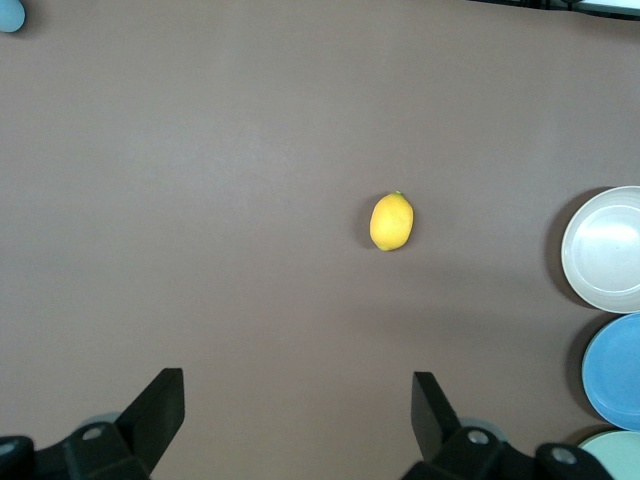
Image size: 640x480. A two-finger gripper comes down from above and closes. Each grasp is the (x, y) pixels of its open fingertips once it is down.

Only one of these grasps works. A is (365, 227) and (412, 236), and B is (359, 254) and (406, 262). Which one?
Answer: A

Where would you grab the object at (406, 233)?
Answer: [[364, 220], [416, 221]]

